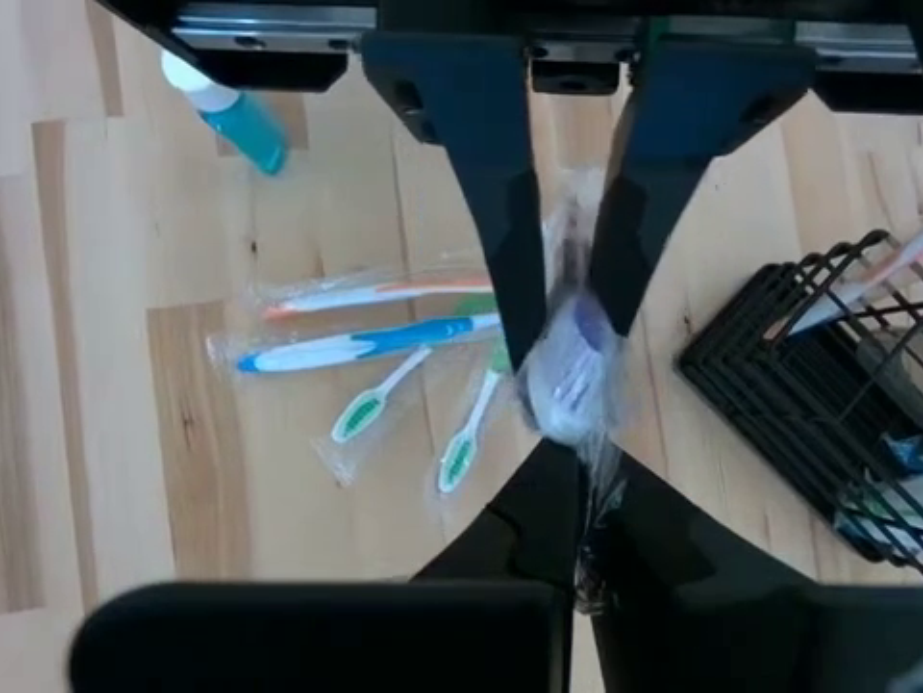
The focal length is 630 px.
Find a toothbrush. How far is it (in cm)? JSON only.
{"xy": [368, 405], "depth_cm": 30.8}
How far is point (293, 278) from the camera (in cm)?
32.1
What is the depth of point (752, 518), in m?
0.342
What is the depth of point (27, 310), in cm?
30.6
